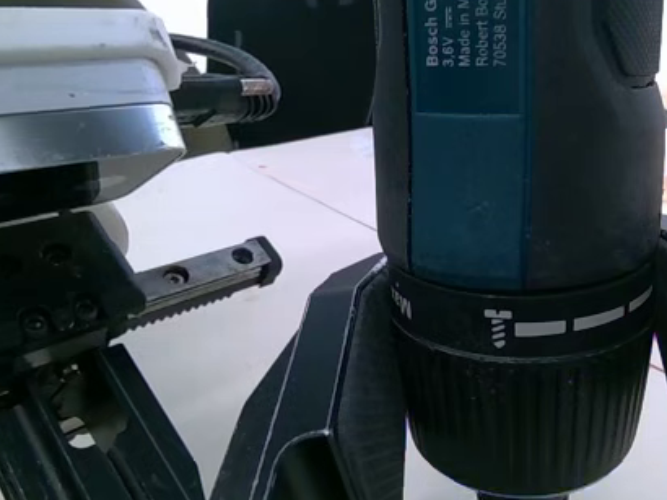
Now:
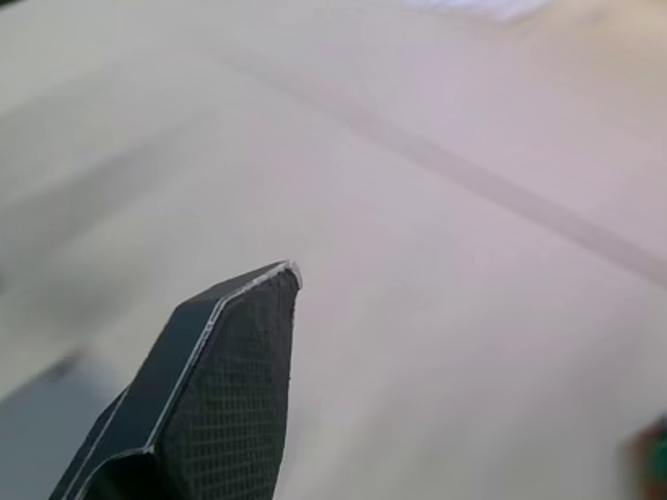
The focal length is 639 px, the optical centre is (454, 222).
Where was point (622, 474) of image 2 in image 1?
out of view
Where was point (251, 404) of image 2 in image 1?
on the gripper
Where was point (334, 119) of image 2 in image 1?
hidden
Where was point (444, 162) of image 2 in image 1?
hidden
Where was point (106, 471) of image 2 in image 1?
on the gripper
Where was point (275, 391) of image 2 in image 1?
on the gripper
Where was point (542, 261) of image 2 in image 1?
out of view
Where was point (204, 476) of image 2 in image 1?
on the gripper
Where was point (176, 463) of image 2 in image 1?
on the gripper
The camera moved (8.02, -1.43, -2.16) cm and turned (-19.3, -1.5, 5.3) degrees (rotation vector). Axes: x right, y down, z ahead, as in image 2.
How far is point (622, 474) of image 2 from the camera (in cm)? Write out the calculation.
In image 1: out of view, so can't triangulate
Depth by eye ≈ 20.4 cm
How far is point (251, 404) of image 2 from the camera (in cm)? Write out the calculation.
In image 1: it moves with the camera, so can't triangulate
Depth by eye ≈ 7.9 cm
